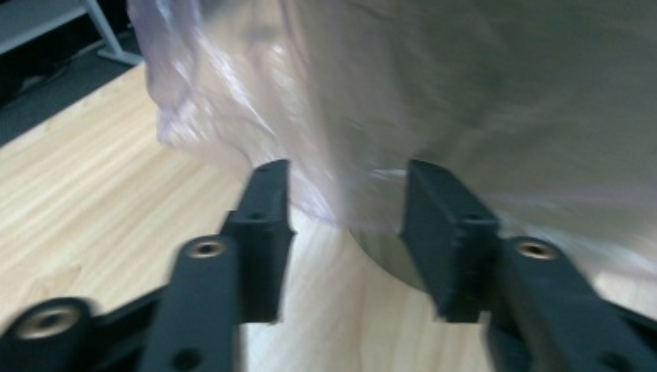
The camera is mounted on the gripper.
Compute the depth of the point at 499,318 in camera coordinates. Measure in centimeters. 7.5 cm
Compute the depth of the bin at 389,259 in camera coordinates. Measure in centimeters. 20.3 cm
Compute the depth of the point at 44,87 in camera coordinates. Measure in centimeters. 167.2 cm
